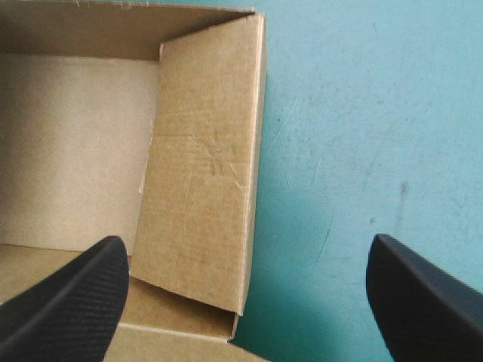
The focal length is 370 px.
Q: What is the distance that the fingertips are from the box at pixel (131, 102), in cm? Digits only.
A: 25
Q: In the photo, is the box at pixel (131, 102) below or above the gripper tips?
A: above
